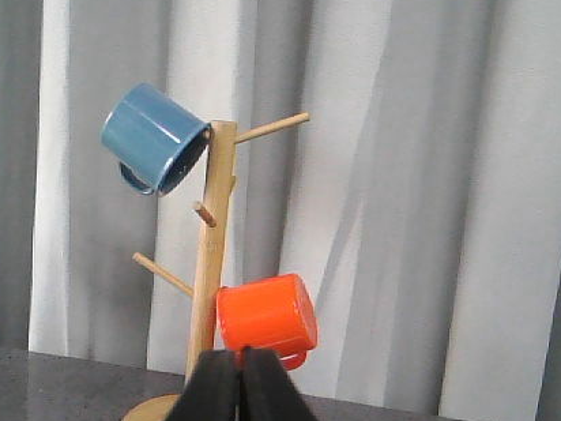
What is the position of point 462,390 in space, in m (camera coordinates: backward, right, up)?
(-0.702, 0.187, -0.186)

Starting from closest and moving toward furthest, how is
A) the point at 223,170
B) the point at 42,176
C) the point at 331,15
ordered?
the point at 223,170 < the point at 331,15 < the point at 42,176

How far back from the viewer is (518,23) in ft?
2.048

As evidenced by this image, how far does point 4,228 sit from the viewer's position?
73.7 centimetres

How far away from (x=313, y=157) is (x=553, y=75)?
0.729 ft

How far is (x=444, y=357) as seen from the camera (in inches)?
28.20

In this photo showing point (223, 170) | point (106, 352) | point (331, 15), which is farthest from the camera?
point (106, 352)

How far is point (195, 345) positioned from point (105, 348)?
21.3 cm

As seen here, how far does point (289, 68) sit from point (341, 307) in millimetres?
245

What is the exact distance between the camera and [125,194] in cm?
70.8

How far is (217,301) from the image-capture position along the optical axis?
0.556 m

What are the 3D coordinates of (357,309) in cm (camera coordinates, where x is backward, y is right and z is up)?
(-68.5, 7.8, -10.1)

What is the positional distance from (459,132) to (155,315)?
14.41 inches

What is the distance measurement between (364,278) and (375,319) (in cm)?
4.8

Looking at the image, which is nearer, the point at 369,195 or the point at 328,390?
the point at 369,195

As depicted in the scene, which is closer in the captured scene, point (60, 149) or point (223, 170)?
point (223, 170)

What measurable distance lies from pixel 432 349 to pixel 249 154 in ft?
0.920

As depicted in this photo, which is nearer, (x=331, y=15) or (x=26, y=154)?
(x=331, y=15)

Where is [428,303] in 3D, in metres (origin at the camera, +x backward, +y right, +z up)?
(-0.704, 0.152, -0.096)

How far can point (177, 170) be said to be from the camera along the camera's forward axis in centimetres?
55.6

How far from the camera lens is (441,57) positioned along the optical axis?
64.2 cm

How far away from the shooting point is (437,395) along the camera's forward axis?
72.5 centimetres

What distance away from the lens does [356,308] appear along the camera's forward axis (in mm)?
684
